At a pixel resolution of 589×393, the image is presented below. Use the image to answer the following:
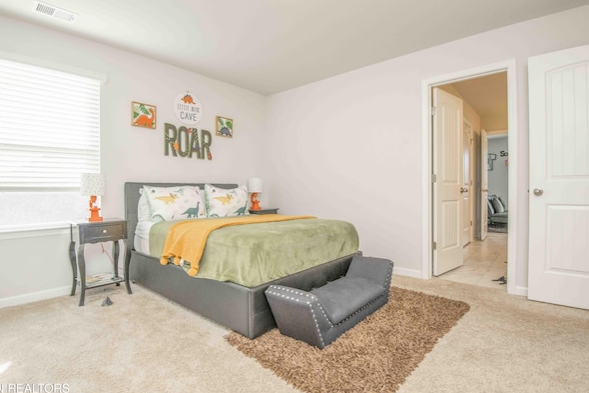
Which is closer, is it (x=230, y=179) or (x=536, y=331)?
(x=536, y=331)

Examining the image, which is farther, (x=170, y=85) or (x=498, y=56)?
(x=170, y=85)

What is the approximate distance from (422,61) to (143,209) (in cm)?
347

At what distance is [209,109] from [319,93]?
1.55m

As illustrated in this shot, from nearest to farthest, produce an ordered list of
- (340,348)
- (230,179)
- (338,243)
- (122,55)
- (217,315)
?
(340,348) → (217,315) → (338,243) → (122,55) → (230,179)

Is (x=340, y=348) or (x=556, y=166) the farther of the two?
(x=556, y=166)

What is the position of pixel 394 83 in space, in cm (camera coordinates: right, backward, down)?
(118, -361, -133)

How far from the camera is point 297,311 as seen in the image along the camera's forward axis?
1.83 m

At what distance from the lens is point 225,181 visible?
4458 millimetres

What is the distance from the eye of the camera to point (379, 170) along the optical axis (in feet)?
12.4

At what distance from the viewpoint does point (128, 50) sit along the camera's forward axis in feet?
11.1

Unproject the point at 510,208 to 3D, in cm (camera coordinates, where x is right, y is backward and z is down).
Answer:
(205, -290, 11)

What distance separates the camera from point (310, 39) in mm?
3116

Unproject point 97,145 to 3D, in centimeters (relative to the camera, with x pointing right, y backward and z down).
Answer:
(-206, -326, -53)

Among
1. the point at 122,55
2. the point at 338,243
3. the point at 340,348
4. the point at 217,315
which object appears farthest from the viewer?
the point at 122,55

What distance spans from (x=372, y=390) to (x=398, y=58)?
339 cm

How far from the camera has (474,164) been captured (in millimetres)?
6144

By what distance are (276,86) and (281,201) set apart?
174cm

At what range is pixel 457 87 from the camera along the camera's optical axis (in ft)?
14.8

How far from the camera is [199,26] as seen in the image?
9.30 ft

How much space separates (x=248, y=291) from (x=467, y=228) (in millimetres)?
5039

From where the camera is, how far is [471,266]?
3.96 meters

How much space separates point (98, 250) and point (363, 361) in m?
2.87
